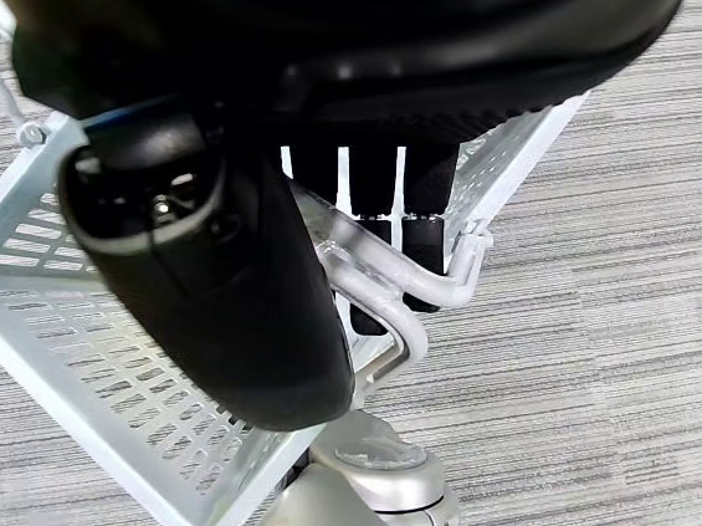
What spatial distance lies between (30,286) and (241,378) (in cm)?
30.0

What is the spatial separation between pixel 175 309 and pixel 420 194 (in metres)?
0.09

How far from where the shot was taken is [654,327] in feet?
1.97

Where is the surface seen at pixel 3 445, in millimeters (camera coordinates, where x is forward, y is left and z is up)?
(536, 509, -267)

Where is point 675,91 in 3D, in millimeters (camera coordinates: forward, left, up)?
(686, -589, 311)

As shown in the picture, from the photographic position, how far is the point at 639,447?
564mm

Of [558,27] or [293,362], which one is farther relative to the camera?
[293,362]

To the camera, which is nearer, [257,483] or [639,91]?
[257,483]

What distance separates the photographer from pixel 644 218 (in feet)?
2.09

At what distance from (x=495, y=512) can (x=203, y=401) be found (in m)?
0.48

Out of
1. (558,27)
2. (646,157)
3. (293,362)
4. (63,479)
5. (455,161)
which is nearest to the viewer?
(558,27)

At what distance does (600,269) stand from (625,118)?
0.28 m

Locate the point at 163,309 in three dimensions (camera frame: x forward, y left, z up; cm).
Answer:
(6.3, 3.2, -0.8)

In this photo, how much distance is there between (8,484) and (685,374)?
3.363 ft

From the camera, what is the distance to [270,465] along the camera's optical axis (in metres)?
0.22

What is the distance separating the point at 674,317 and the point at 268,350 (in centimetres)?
75.3

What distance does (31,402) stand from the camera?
1.801 ft

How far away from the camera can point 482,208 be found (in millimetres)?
214

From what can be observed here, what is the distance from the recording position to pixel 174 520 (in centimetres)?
20.6

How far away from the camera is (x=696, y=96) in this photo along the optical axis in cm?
68.6

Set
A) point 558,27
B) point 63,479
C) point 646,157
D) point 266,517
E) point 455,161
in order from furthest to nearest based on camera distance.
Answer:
point 646,157 → point 63,479 → point 266,517 → point 455,161 → point 558,27

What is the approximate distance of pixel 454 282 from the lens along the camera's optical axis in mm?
134

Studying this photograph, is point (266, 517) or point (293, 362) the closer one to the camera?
point (293, 362)
